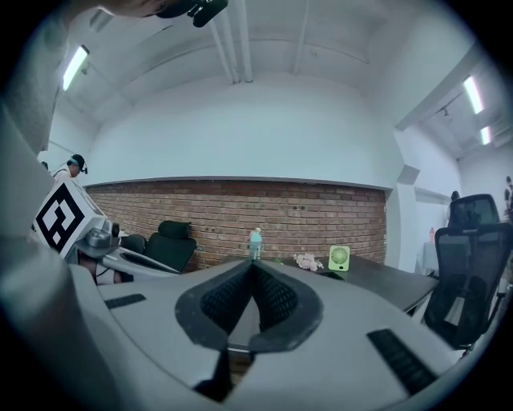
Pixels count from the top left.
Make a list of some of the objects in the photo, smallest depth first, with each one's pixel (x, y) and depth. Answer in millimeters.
green square fan: [339, 255], 682 mm
pink flower bouquet: [307, 261], 729 mm
clear plastic bottle: [256, 239], 738 mm
black mesh office chair: [171, 246], 860 mm

